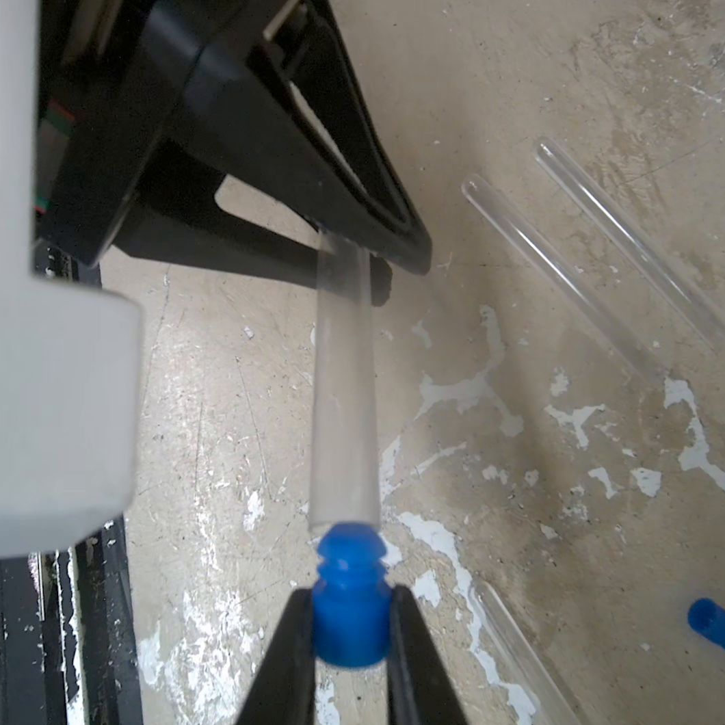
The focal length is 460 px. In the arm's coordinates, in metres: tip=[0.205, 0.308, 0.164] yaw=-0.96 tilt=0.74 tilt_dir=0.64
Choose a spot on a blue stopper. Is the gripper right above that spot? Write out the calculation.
Blue stopper: pixel (349, 613)
Where the gripper would land: (348, 616)
Gap right in the picture: about 0.000 m
Gap up in the picture: about 0.004 m
Picture right, in the arm's axes = (cos(yaw), sin(yaw)) = (cos(-0.96), sin(-0.96)) = (0.574, -0.819)
Picture up, in the arm's axes = (-sin(yaw), cos(yaw)) = (0.819, 0.574)
Move = gap right * picture right + gap up * picture up = 0.000 * (0.574, -0.819) + 0.004 * (0.819, 0.574) = (0.003, 0.002) m
Goal = tip + move = (0.205, 0.308) + (0.003, 0.002) = (0.208, 0.310) m
Distance to move = sqrt(0.003^2 + 0.002^2) = 0.004 m
Lined up (within 0.02 m)? 0.004 < 0.02, so yes
